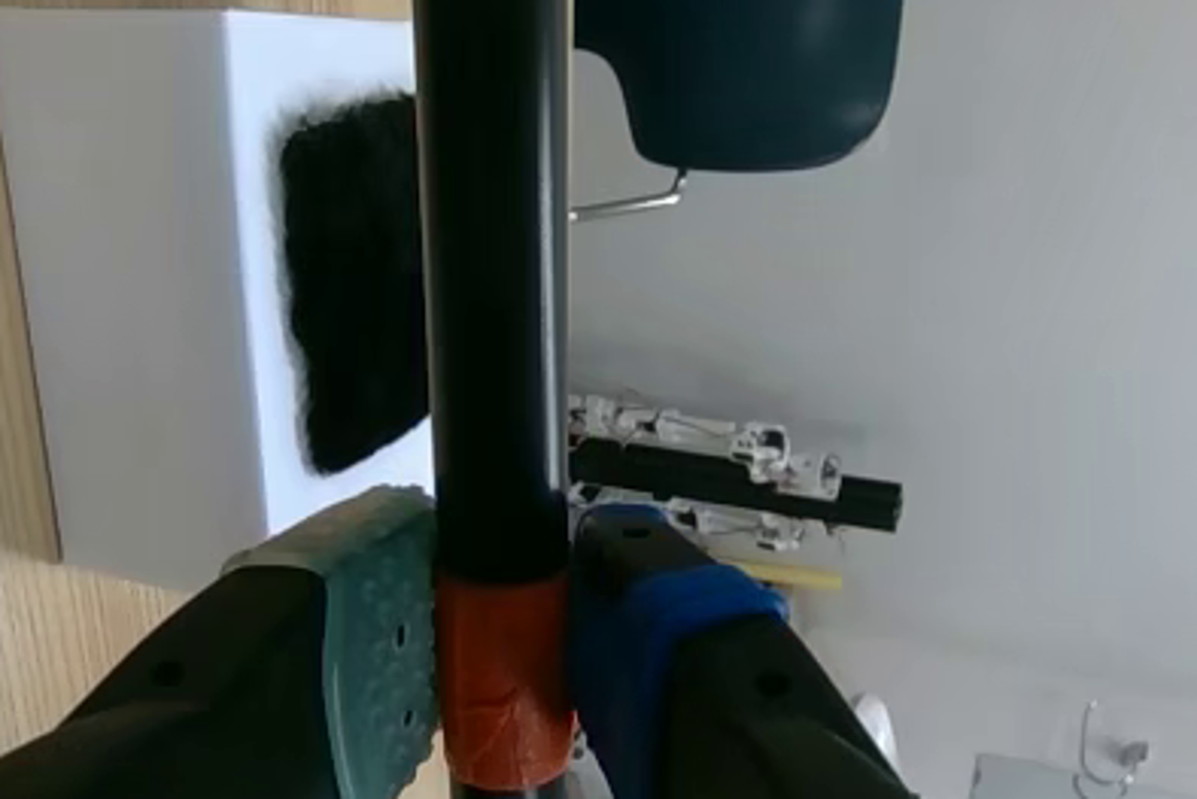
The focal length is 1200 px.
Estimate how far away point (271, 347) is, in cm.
30.3
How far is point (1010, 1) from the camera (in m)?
1.318
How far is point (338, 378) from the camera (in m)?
0.322
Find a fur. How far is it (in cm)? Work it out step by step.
Location: (350, 287)
Endpoints: (342, 103), (358, 461)
Apparent span = √((358 - 342)² + (461 - 103)²) = 358 px
Actual span ≈ 9.6 cm
Distance from the camera = focal length · actual span / apparent span = 1200 · 9.6 / 358 = 32.2 cm
